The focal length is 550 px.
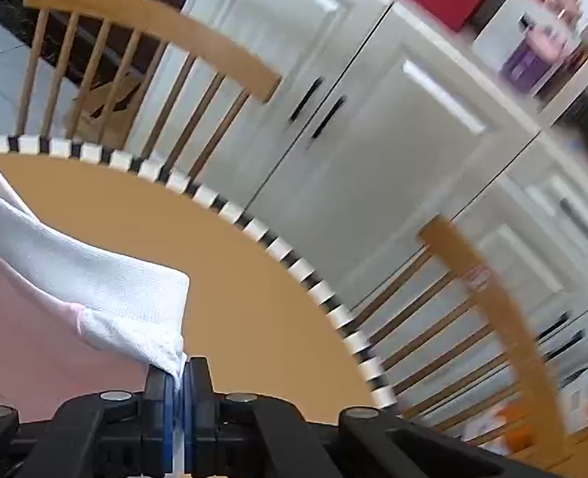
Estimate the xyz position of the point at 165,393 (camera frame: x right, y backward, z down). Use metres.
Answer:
(-0.026, -0.109, 0.032)

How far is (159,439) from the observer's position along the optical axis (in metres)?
0.091

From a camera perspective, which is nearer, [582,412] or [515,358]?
[515,358]

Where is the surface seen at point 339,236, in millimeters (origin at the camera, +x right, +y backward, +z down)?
(121, -1474, -7)

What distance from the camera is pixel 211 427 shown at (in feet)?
0.313

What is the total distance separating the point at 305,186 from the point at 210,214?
0.700 meters

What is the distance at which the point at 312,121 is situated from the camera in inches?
53.15

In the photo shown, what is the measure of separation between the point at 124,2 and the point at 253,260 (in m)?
0.475

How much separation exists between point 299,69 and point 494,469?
1.301 metres

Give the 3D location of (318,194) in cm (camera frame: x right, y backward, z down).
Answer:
(6.5, -144.0, -11.3)

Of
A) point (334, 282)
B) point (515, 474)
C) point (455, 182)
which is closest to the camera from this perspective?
point (515, 474)

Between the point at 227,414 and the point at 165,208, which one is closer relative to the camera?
the point at 227,414

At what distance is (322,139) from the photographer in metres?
1.363

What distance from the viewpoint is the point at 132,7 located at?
83.7 centimetres

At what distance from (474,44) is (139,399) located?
4.079ft

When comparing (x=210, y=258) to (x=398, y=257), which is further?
(x=398, y=257)

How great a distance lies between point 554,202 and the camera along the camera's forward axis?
3.858 feet

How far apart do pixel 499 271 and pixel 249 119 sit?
74.0cm

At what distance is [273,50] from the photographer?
1303 millimetres

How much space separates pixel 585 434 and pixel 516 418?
29.6 cm

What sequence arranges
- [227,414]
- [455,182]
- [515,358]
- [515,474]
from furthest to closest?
[455,182] > [515,358] > [227,414] > [515,474]

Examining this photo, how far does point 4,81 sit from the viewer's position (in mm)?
1777

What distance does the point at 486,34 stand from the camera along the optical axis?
114.7 centimetres
